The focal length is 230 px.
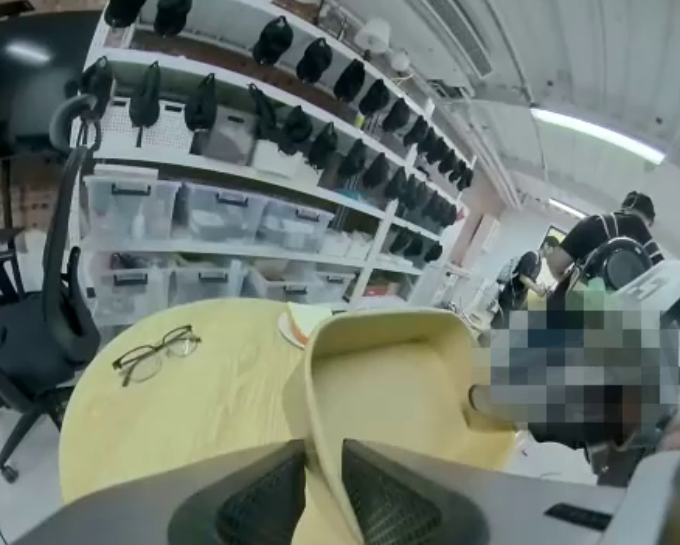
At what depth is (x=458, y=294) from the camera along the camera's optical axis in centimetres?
384.0

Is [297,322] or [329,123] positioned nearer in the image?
[297,322]

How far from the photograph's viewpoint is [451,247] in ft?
9.43

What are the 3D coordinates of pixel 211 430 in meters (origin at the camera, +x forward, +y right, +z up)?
(0.214, -0.153, -0.184)

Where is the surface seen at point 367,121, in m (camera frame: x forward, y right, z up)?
(1.684, 0.211, 1.133)

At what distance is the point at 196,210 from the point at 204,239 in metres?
0.17

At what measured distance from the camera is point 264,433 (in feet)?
0.78

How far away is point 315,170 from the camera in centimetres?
140.8

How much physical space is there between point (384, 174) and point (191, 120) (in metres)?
1.21

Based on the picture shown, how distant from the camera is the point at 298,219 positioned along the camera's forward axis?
4.791ft

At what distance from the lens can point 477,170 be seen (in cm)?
362.9

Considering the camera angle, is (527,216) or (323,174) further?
(527,216)

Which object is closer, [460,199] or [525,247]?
[460,199]

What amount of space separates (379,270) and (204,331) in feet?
7.47

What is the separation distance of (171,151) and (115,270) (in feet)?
2.02

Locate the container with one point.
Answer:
(387,374)

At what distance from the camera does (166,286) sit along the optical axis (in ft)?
3.53

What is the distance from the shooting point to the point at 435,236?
2.50 metres
